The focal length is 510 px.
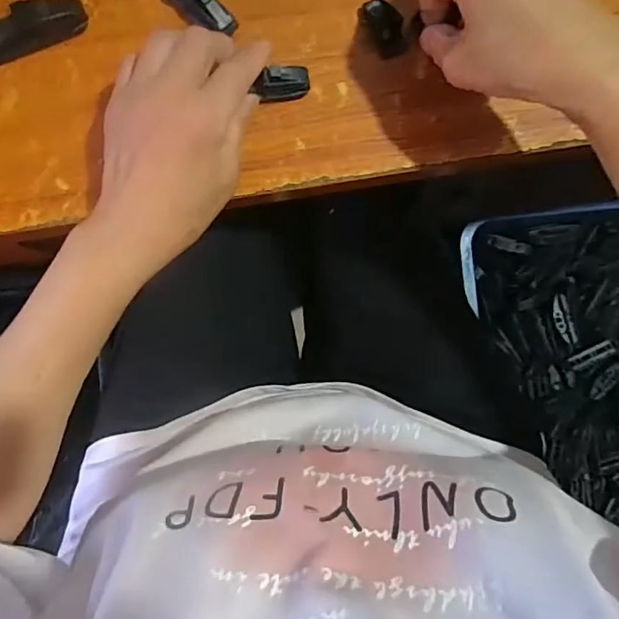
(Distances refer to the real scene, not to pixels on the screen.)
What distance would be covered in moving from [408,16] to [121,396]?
0.37 metres

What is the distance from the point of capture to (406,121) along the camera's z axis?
0.34 m

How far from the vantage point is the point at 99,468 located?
401 mm

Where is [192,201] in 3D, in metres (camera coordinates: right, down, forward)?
(-0.067, -0.062, 0.281)

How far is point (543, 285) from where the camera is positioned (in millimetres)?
700

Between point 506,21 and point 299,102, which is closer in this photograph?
point 506,21

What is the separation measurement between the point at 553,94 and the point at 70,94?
0.29m

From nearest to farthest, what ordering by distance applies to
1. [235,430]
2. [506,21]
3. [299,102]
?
[506,21], [299,102], [235,430]

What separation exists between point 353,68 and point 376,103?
1.12 inches

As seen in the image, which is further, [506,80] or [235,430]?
[235,430]

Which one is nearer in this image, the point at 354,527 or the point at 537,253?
the point at 354,527

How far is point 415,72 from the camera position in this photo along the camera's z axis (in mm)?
343

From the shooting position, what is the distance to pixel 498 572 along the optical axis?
0.754 ft

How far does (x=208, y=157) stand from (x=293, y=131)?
0.08 metres

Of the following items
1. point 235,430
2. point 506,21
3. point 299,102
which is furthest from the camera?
point 235,430

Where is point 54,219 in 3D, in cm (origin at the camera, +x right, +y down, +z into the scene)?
(-16.5, -5.9, 31.6)

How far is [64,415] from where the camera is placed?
1.027 feet

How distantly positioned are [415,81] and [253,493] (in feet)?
0.92

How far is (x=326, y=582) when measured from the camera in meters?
0.23

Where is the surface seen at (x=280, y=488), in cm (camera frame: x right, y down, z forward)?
(-1.6, 9.0, 26.8)

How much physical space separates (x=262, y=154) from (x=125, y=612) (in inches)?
10.14

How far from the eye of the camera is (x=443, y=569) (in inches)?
9.36

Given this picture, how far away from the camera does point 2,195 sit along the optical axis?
31.1cm
